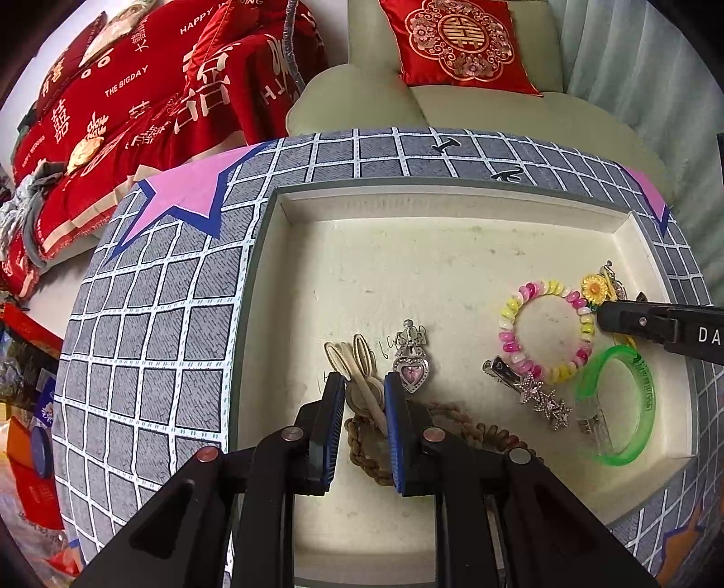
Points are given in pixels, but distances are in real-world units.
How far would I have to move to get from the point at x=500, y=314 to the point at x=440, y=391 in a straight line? 5.7 cm or so.
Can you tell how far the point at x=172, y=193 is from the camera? Close to 22.4 cm.
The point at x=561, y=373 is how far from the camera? Depth: 12.5 cm.
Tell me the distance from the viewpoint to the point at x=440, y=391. The camera is 13.1 cm from the point at x=440, y=391.
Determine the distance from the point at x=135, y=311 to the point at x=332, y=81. I get 53.9 cm.
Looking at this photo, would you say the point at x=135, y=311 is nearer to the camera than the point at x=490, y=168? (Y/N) Y
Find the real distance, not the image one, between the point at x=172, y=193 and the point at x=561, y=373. Around 36.3 cm, point to point.
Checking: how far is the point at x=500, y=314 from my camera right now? Around 14.6 cm.
